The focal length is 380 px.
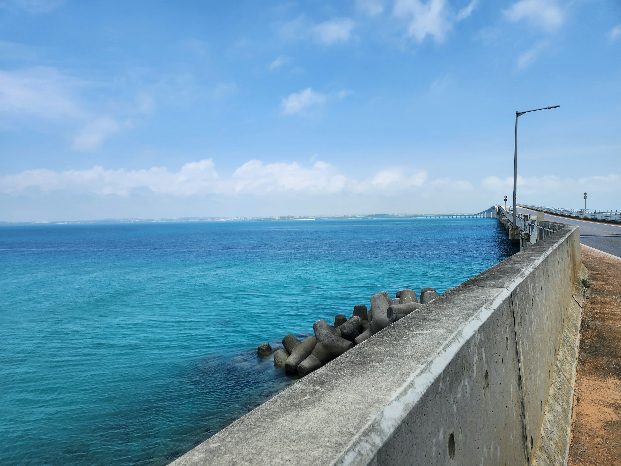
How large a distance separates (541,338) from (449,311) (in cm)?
166

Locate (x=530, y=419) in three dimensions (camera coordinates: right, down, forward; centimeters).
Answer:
(174, 148, 304)

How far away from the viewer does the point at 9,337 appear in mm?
15148

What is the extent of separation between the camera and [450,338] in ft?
6.91

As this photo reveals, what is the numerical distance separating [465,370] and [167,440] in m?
6.74

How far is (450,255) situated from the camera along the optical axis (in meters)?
36.9

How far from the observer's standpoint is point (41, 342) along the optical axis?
46.3 ft

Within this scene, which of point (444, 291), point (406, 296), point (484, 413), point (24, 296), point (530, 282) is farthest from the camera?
point (24, 296)

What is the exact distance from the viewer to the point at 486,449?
7.00ft

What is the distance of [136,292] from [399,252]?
26683mm

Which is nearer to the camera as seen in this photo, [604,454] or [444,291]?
[604,454]

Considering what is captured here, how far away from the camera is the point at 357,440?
1311 mm

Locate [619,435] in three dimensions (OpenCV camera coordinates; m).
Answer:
(2.65, 1.73, 3.29)

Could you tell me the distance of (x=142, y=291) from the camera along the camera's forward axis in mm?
23547

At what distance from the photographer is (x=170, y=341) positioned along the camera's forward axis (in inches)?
523

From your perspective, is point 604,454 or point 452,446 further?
point 604,454

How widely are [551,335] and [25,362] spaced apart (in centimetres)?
1443

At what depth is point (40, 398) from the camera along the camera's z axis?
9391mm

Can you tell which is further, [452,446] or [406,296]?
[406,296]

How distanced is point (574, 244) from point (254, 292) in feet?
52.0

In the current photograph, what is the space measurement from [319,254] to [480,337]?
39843 mm

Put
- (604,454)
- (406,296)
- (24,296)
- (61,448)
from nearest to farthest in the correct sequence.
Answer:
(604,454), (61,448), (406,296), (24,296)

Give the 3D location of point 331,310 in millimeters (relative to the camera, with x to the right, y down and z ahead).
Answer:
(868, 3251, 16047)
